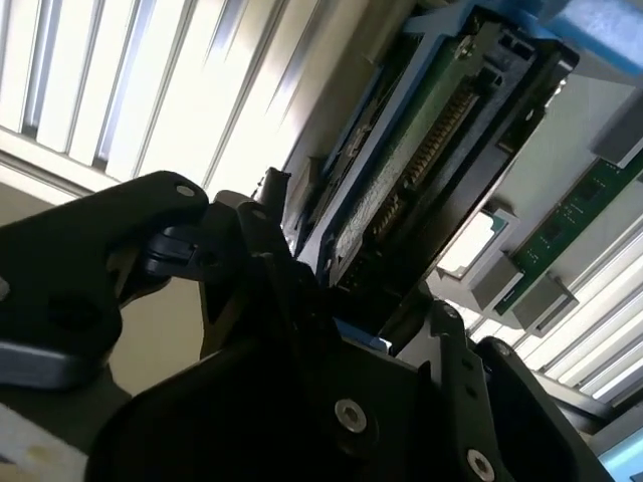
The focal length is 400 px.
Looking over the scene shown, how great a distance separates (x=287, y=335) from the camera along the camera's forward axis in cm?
7.8

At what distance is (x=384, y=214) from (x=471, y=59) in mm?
45

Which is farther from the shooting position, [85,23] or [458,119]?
[85,23]

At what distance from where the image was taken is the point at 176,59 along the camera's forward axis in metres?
0.208

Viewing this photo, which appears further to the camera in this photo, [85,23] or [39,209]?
[39,209]

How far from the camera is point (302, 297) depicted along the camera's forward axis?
92 mm

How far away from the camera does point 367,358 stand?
8.8cm

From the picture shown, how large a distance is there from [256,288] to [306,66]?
15.3 cm

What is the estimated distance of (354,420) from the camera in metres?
0.068

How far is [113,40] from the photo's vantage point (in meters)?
0.205

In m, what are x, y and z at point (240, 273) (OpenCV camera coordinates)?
(-0.021, 0.009, 0.104)

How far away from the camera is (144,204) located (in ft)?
0.307

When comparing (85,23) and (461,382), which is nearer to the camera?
(461,382)

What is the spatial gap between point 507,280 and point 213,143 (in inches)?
7.65

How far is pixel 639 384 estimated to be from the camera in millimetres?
326

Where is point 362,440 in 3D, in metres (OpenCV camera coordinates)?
(0.007, 0.033, 0.065)

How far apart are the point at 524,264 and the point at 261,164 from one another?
0.564 feet

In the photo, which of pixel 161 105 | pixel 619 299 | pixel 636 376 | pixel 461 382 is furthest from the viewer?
pixel 636 376

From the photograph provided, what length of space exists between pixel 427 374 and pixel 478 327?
8.93 inches

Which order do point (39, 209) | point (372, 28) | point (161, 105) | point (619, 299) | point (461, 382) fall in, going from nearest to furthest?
1. point (461, 382)
2. point (372, 28)
3. point (161, 105)
4. point (39, 209)
5. point (619, 299)

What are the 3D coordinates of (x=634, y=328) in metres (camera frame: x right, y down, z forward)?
(0.235, 0.067, 0.294)

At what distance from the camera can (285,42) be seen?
7.96 inches

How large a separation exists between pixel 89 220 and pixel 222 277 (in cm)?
3.8
